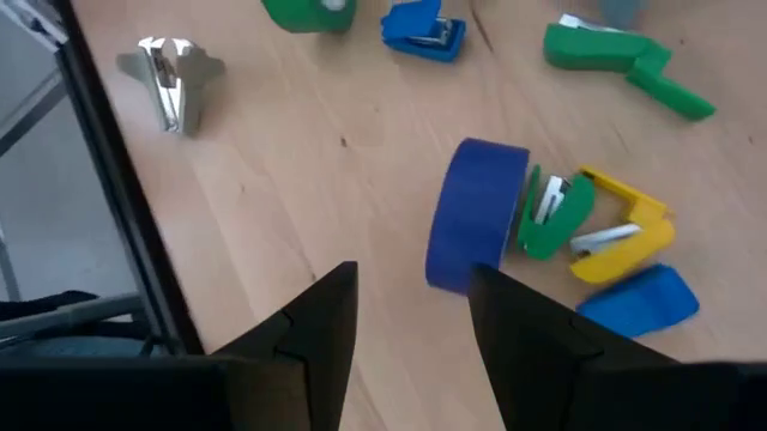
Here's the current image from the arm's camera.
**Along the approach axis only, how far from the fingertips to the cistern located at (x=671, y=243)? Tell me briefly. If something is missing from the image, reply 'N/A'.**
N/A

**Give a pixel on a green stapler, and its distance along the optical axis in inches. If something is missing from the image, reply 'N/A'.**
(x=554, y=216), 6.3 inches

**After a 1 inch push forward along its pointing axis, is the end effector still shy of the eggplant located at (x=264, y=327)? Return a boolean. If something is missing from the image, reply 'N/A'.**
N/A

